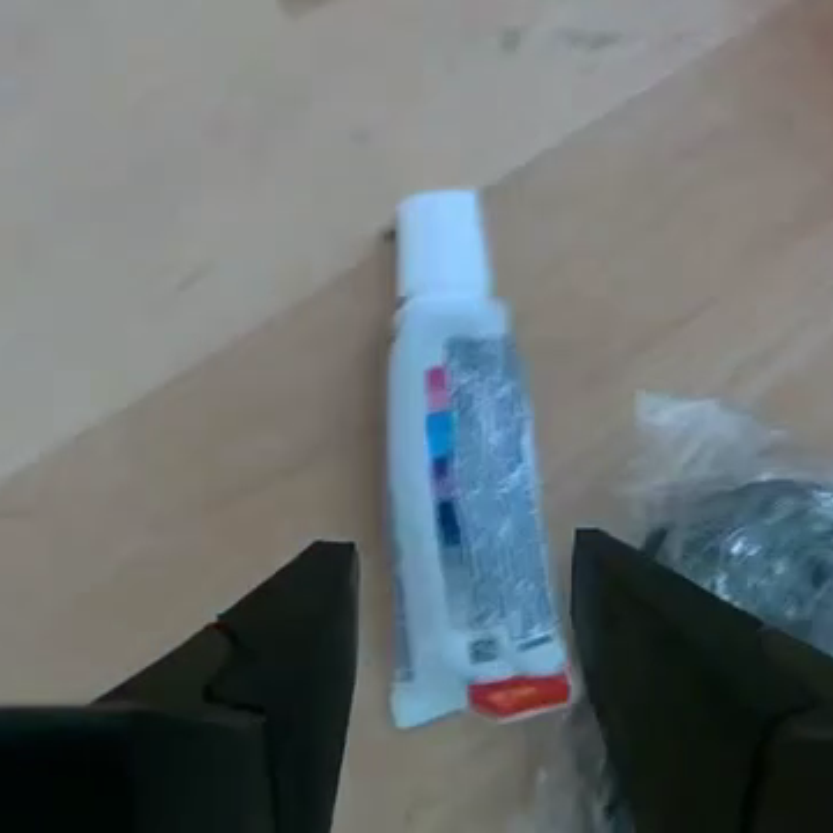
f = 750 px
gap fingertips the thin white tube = 0.032 meters.
